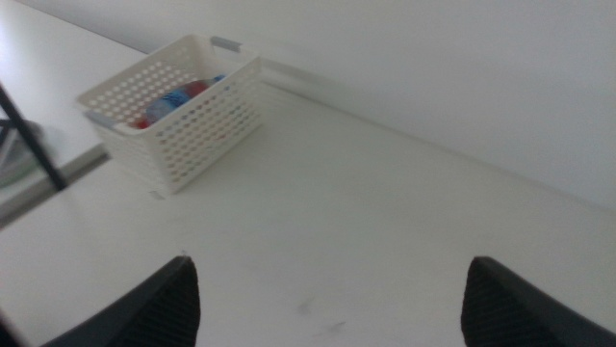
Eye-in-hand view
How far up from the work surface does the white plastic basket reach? 134mm
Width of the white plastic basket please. 289mm
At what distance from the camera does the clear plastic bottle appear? 749mm
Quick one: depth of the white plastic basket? 656mm
